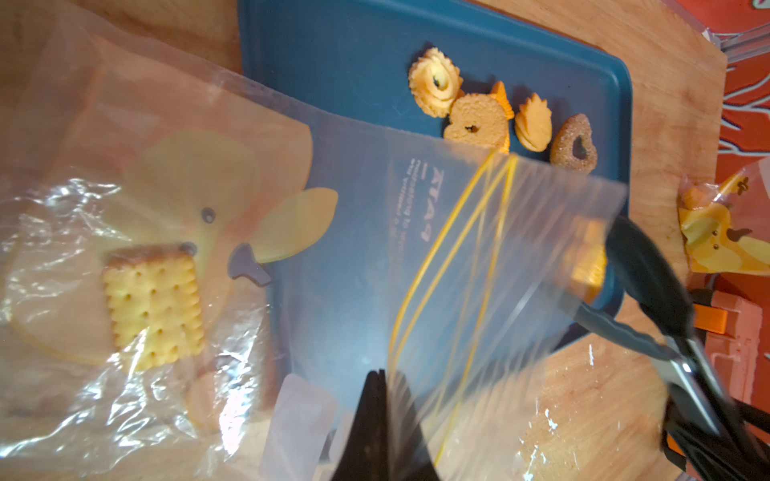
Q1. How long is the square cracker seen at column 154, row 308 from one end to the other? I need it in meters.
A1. It measures roughly 0.049 m.

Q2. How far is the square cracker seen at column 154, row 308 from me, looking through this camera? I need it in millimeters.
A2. I'd say 125 mm.

